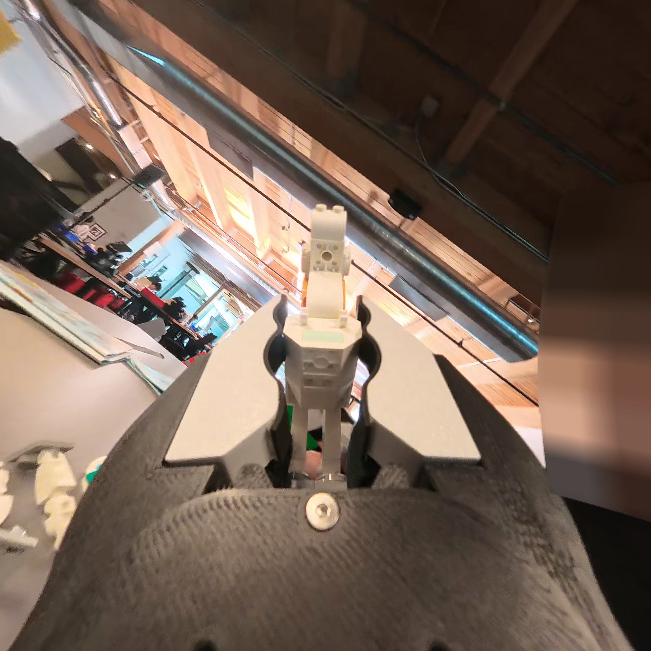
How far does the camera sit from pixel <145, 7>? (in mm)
around 2613 mm
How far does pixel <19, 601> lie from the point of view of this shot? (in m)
around 0.086 m
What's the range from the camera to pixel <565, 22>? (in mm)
around 1574 mm
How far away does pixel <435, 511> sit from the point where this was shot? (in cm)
around 5.0 cm
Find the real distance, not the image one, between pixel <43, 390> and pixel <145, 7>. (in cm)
around 421.0 cm
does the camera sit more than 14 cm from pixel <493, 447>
no
